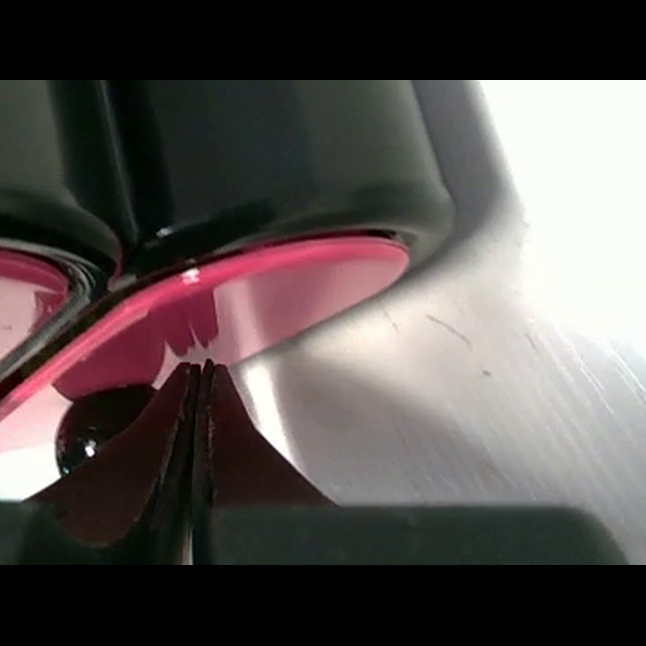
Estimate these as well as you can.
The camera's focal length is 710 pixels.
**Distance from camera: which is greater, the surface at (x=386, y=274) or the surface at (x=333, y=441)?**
surface at (x=333, y=441)

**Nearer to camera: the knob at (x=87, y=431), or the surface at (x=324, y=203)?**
surface at (x=324, y=203)

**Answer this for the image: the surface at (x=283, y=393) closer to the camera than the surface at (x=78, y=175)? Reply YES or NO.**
NO.

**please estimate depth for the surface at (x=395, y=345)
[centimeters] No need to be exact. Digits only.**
14

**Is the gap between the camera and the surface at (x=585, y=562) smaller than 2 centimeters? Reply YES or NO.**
NO.

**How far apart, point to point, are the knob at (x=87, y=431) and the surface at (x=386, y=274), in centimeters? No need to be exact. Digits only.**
8

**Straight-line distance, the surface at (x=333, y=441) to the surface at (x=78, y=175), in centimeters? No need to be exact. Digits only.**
10

